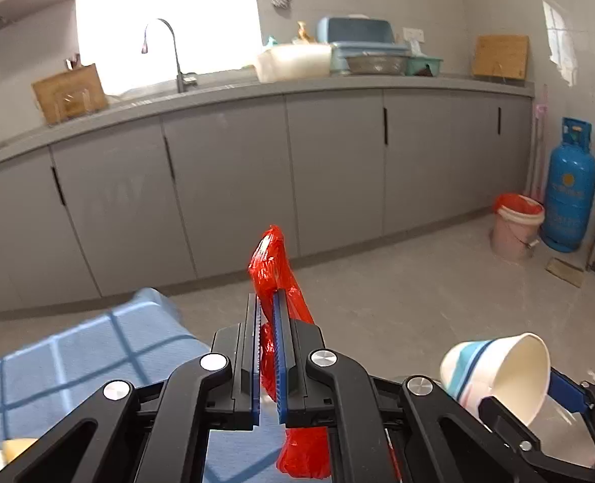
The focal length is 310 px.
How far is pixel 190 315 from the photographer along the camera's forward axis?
1.130 metres

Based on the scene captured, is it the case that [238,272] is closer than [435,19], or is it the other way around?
[238,272]

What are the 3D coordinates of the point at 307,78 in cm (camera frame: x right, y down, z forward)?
(4.5, -55.8, 97.4)

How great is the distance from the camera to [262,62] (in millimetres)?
1045

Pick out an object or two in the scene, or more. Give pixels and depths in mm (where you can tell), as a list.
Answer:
- blue checked tablecloth (64, 370): 297 mm
- crumpled red plastic bag (270, 267)

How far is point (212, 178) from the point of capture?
1037 millimetres

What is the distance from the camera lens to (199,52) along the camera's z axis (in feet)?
4.198

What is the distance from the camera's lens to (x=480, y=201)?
1543 millimetres

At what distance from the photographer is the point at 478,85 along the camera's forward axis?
1.203 m

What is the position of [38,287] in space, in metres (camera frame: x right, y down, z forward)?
(-1.074, 0.216, 0.970)

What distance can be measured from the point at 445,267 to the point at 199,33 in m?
1.598

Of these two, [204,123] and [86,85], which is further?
[86,85]

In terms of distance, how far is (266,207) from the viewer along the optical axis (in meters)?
1.153

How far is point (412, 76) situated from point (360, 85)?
37.1cm

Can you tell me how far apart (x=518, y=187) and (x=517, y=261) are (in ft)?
2.368

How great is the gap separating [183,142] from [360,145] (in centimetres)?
66.0

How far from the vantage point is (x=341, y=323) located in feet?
3.468

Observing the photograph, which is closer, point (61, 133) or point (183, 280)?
point (61, 133)
